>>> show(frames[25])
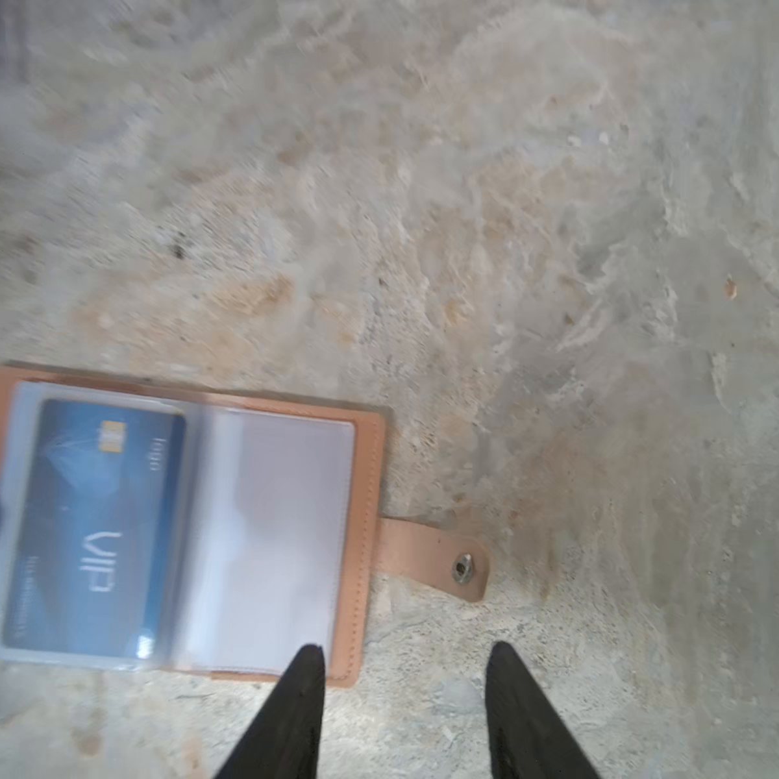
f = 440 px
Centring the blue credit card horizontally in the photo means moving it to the right.
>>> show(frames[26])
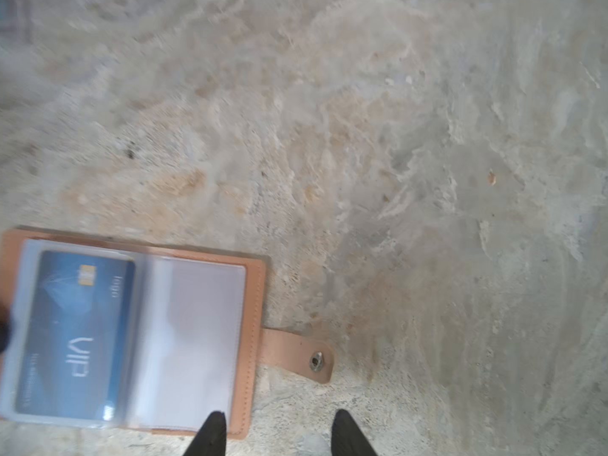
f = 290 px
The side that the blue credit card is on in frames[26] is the left.
